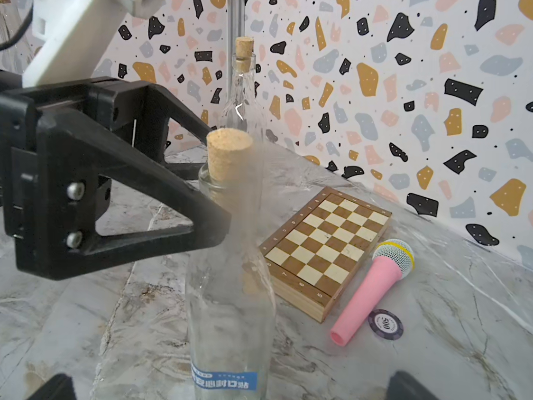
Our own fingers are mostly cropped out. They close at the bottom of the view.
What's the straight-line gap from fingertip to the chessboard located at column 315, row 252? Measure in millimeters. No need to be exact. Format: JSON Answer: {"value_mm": 374}
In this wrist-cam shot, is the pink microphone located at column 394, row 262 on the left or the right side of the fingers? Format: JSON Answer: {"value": "right"}
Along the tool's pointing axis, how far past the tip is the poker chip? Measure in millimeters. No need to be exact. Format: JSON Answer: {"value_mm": 231}
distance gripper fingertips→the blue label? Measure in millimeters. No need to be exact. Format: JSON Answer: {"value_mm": 129}
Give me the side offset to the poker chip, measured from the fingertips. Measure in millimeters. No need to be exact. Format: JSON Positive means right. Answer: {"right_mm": 187}
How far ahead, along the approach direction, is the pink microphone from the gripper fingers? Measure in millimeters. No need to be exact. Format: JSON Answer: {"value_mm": 286}
